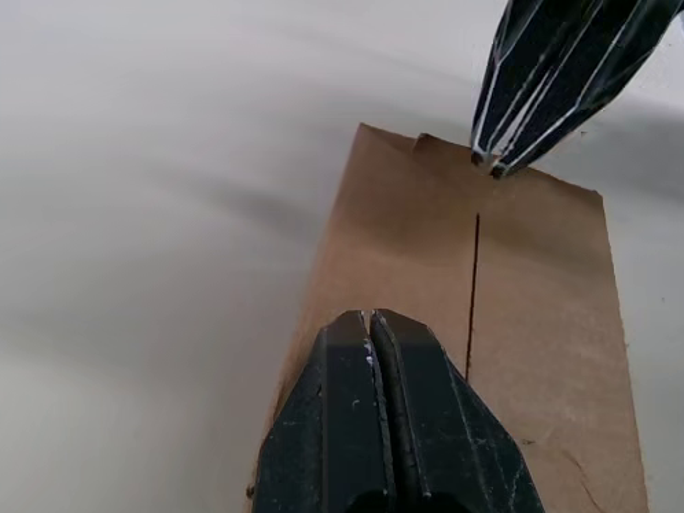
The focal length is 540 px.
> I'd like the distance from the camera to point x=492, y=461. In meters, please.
0.060 m
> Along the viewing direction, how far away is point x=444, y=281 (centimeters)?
11.5 cm
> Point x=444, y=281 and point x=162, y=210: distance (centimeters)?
11.2 cm
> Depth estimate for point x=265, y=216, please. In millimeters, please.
192 mm
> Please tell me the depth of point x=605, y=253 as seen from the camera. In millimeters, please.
133 mm
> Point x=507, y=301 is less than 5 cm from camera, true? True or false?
false
